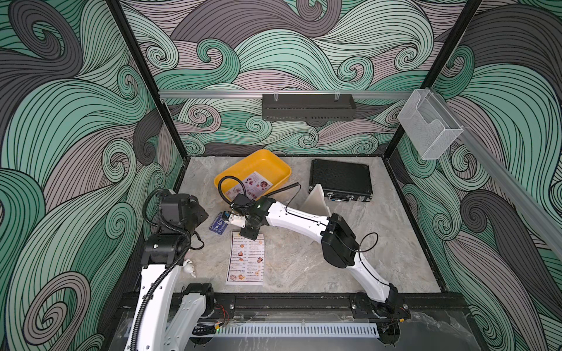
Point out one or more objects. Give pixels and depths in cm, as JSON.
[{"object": "black base mounting rail", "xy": [287, 305], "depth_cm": 76.1}, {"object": "black ribbed case", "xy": [322, 171], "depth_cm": 106.8}]
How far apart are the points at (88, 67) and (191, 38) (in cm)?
35.9
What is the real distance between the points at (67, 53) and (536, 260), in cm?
136.5
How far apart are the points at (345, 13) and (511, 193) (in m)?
0.767
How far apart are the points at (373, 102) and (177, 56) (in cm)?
89.6
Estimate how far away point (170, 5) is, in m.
0.746
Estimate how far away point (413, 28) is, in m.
0.785
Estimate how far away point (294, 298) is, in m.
0.778
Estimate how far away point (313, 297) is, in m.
0.779
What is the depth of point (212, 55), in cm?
86.2
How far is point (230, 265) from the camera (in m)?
0.847
